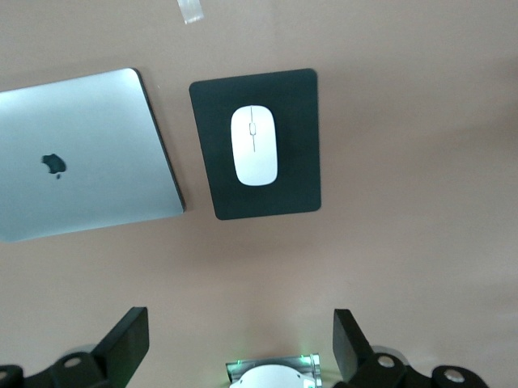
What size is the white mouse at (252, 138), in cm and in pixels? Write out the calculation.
Physical span ≈ 11.1 cm
Opposite edges: (250, 106), (257, 185)
Span in pixels = √((257 − 250)² + (185 − 106)²) = 79 px
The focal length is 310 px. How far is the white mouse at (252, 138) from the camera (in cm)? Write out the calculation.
Distance = focal length × physical span / span in pixels = 310 × 11.1 / 79 = 43.6 cm
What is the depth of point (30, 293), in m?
0.564
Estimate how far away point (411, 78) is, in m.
0.394
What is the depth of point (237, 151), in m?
0.424
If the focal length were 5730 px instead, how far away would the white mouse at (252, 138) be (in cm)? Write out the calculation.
Distance = focal length × physical span / span in pixels = 5730 × 11.1 / 79 = 805.1 cm
